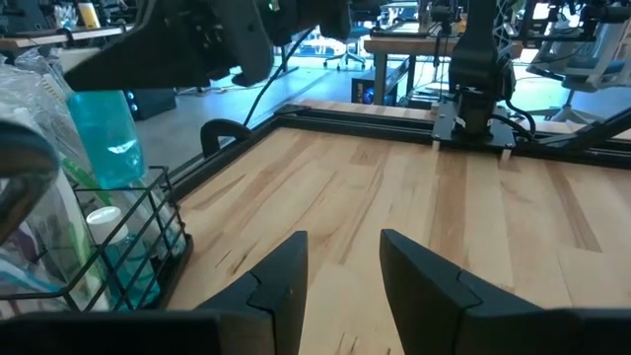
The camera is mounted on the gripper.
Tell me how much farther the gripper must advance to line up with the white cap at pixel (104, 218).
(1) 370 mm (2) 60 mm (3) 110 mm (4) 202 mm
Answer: (3)
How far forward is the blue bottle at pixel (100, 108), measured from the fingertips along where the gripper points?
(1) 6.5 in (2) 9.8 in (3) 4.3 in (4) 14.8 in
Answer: (3)
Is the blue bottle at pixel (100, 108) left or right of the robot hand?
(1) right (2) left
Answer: (2)
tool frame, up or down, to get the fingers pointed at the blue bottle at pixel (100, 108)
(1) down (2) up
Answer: (2)
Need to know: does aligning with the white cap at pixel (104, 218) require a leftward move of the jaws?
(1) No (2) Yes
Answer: (2)
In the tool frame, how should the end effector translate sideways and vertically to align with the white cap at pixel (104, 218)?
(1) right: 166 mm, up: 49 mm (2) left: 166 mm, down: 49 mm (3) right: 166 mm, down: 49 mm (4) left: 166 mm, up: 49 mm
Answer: (2)
